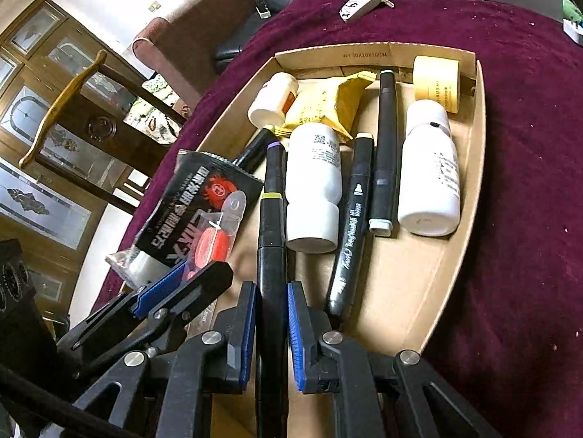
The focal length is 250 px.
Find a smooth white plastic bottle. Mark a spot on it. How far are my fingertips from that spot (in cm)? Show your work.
Where the fingertips would meet: pixel (272, 297), depth ≈ 12.9 cm
Smooth white plastic bottle: pixel (313, 189), depth ≈ 13.5 cm
Ahead = object depth − fingertip depth = 13.5 − 12.9 = 0.6 cm
Right of the fingertips ≈ 2.2 cm
Down from the fingertips ≈ -5.7 cm
Distance = √(ahead² + right² + down²) = √(0.6² + 2.2² + (-5.7)²) = 6.1 cm
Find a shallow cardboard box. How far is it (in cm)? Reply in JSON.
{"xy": [408, 274], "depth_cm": 11.9}
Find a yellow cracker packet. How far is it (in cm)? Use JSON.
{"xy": [331, 103], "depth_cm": 15.4}
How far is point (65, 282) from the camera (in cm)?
224.4
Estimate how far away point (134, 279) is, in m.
0.157
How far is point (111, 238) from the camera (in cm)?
208.3
